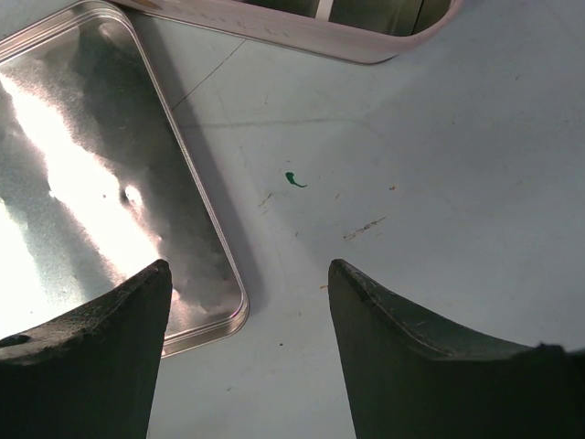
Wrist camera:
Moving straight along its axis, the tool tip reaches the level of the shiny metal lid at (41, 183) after 0.074 metres.
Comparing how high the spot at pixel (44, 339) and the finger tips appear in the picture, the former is lower.
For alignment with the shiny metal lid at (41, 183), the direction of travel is left.
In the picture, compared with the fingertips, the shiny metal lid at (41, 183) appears higher.
